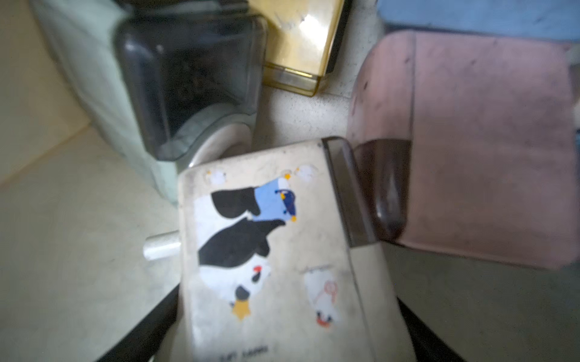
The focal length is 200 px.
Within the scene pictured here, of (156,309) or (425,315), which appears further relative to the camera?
(425,315)

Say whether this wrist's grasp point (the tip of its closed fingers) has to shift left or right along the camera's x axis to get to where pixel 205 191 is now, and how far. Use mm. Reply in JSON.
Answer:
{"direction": "left", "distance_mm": 27}

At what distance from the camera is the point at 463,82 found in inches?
2.65

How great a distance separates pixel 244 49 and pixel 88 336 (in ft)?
0.52

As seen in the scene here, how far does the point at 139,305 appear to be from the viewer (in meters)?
0.11

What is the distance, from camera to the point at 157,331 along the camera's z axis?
0.07 meters

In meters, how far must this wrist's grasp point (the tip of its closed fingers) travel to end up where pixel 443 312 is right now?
0.08

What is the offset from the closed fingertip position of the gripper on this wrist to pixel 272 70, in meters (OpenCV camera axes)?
(-0.006, -0.099, 0.003)

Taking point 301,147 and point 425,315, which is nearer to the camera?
point 301,147

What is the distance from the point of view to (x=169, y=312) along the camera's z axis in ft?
0.24

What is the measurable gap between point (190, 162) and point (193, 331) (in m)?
0.05

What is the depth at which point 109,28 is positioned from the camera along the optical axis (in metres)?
0.05

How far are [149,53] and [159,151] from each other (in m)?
0.03

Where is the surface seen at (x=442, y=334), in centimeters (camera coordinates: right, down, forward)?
(7.6, 7.0, 9.7)

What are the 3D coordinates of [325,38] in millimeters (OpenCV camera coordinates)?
(18, -55, 85)

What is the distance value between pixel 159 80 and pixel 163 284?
10.0 cm

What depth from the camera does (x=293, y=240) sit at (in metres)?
0.06

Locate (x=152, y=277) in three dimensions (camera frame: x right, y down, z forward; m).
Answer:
(-0.072, 0.051, 0.112)

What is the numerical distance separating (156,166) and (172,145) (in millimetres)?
12

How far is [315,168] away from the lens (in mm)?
69

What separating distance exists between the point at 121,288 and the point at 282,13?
0.505ft

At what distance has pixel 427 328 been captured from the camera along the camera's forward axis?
0.215 feet

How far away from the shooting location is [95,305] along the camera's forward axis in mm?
112

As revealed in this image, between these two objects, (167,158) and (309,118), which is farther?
(309,118)

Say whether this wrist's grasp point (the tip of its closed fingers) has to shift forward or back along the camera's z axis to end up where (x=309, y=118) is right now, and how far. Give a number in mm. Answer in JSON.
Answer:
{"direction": "forward", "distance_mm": 26}
